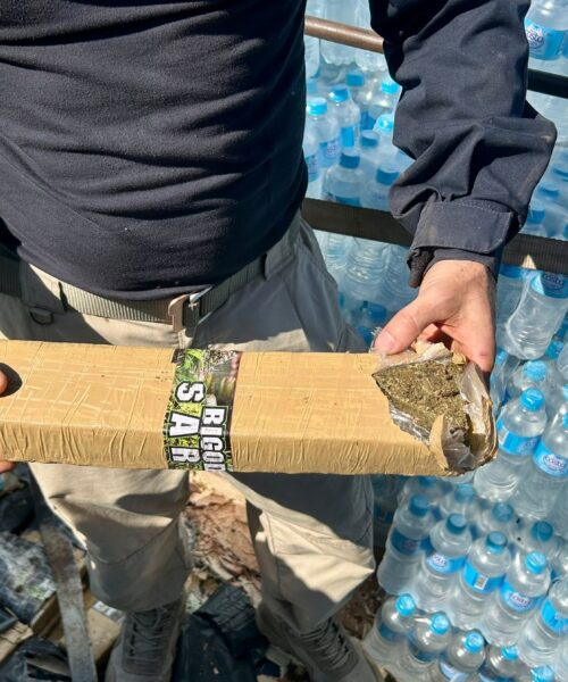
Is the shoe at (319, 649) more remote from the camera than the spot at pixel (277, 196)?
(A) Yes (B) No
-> A
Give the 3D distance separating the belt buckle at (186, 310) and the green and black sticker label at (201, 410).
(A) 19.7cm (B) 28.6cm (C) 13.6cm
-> A
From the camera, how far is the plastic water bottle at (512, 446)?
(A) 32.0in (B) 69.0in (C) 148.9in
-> B
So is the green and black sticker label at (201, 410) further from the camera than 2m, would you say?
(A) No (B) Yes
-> A
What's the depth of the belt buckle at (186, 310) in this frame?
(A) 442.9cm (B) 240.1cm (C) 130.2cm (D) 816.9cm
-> C
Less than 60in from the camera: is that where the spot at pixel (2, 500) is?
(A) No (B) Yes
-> A
